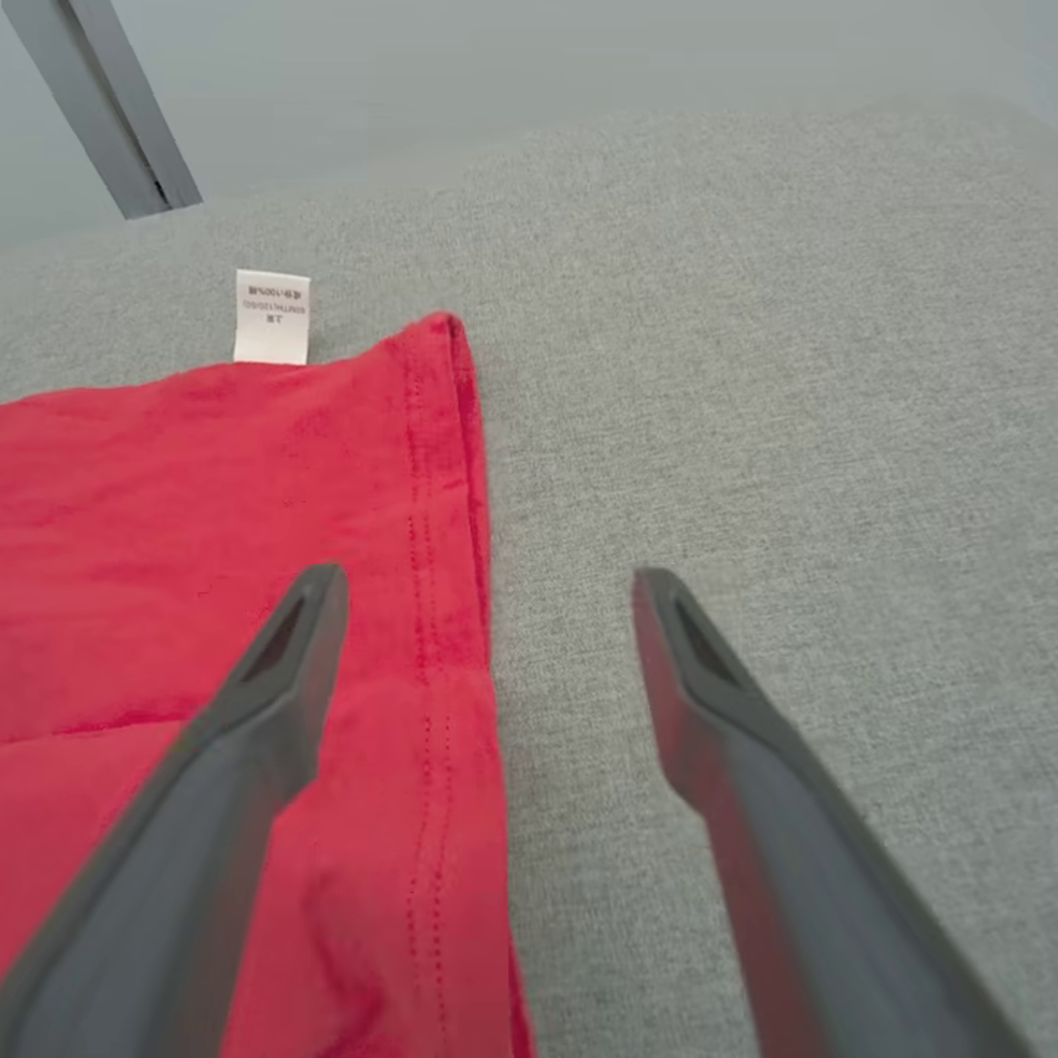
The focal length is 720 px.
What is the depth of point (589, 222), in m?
0.299
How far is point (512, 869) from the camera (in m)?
0.159
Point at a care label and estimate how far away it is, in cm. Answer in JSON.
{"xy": [275, 296], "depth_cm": 25.1}
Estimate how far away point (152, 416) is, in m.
0.250
